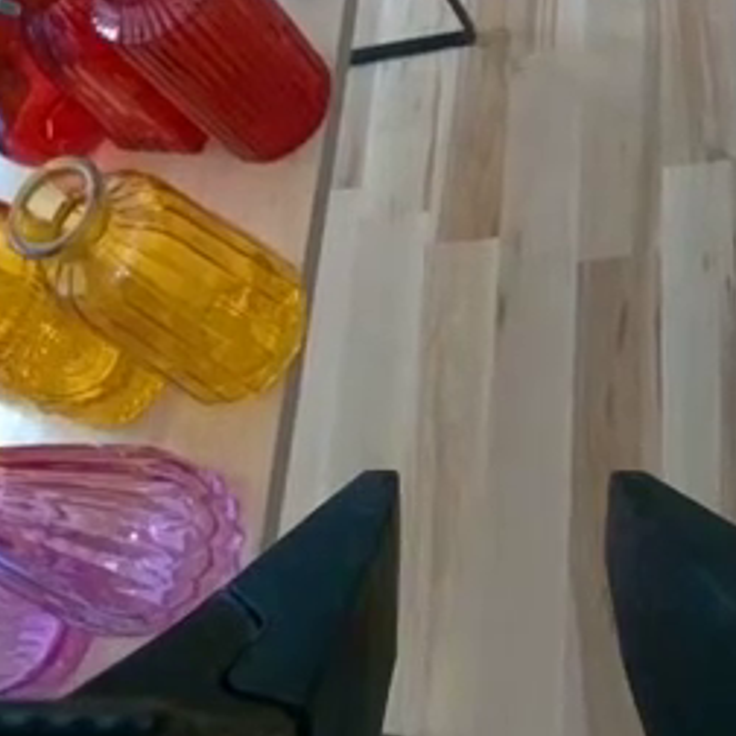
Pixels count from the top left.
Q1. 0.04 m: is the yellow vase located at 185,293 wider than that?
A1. Yes.

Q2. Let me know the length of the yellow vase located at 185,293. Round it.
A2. 0.11 m.

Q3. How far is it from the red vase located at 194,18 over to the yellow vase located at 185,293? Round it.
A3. 0.10 m.

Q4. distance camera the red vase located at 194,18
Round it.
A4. 0.34 m.

